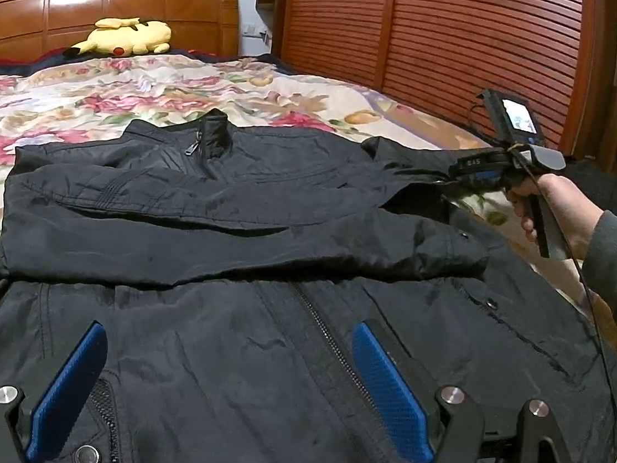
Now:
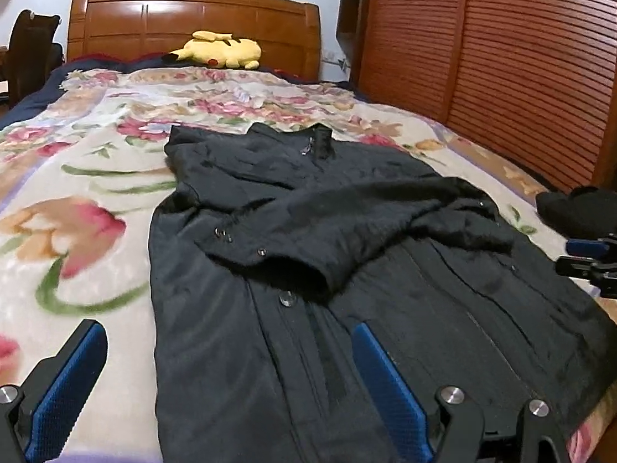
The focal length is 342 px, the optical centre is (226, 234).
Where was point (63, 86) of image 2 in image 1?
out of view
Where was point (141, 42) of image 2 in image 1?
[44, 40]
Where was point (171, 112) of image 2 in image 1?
[51, 119]
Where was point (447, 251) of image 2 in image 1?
[387, 291]
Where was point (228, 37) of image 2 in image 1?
[135, 22]
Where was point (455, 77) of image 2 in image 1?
[389, 37]
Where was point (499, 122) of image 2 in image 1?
[445, 83]
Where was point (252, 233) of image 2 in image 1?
[62, 323]
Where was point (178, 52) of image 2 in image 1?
[80, 46]
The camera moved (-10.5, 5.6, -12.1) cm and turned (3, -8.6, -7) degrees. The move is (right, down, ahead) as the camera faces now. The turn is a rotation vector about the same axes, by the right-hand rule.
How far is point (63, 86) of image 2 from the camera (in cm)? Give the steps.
Same point in image 1: out of view, so can't triangulate
Depth ≈ 114.7 cm
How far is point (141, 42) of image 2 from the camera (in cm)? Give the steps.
Same point in image 1: (44, 40)
Lens distortion: too large to triangulate
Depth ≈ 150.5 cm
